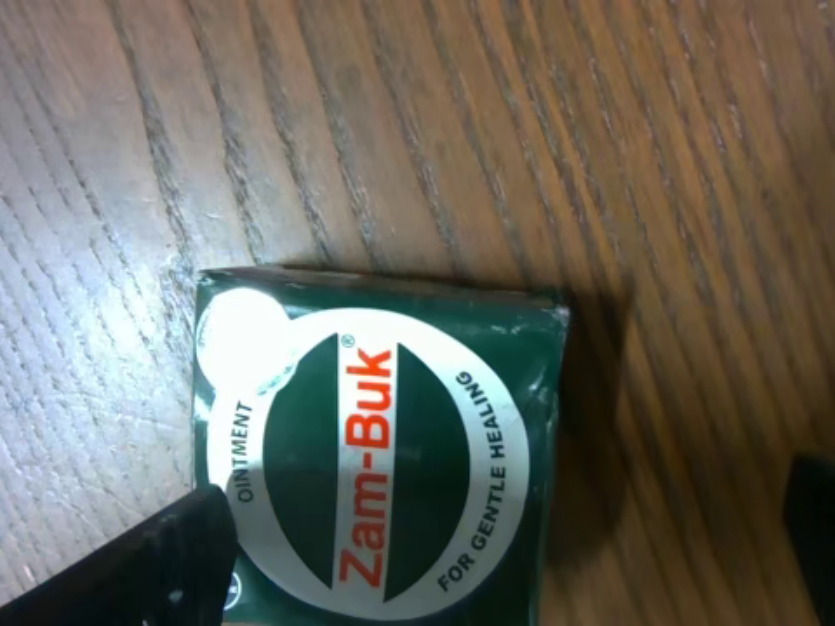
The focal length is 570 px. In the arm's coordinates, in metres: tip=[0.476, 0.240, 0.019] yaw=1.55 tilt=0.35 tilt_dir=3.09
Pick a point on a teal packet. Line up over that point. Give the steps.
Teal packet: at (376, 381)
Where the gripper would land: (487, 517)
Offset right in the picture ~ -0.017 m
Offset up in the picture ~ 0.024 m
Picture right, in the arm's axes = (cos(yaw), sin(yaw)) = (cos(1.55), sin(1.55)) = (0.021, 1.000)
Picture up, in the arm's axes = (-sin(yaw), cos(yaw)) = (-1.000, 0.021)
Move = offset right * picture right + offset up * picture up = -0.017 * (0.021, 1.000) + 0.024 * (-1.000, 0.021) = (-0.024, -0.016) m
Goal = tip + move = (0.476, 0.240) + (-0.024, -0.016) = (0.452, 0.224) m
Length of the move = sqrt((-0.024)**2 + (-0.016)**2) = 0.029 m
Already lined up (within 0.02 m)? 0.029 >= 0.02, so no
